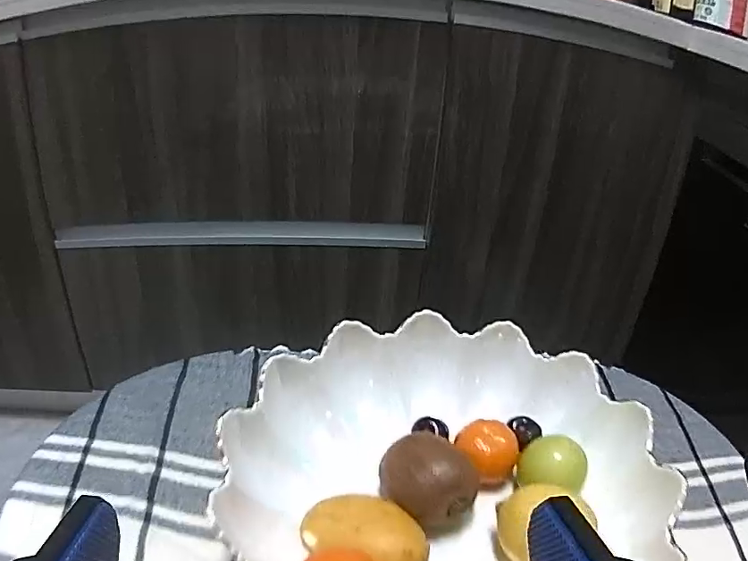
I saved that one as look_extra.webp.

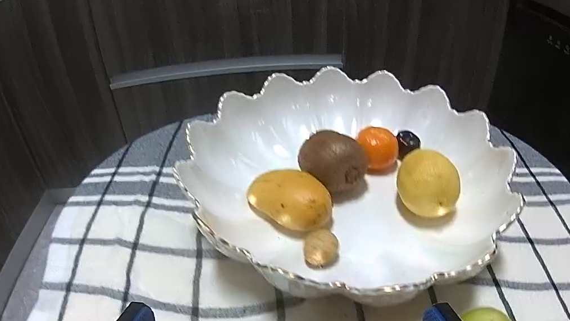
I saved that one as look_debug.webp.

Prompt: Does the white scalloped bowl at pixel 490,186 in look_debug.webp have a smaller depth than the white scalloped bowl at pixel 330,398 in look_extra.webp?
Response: Yes.

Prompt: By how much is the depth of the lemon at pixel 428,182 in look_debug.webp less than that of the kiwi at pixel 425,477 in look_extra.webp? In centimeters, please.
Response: 5.6 cm.

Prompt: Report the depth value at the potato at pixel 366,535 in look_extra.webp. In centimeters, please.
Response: 29.0 cm.

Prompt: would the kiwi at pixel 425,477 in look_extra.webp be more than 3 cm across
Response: Yes.

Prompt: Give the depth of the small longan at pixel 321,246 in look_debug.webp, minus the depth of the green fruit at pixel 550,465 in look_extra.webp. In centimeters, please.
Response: -7.5 cm.

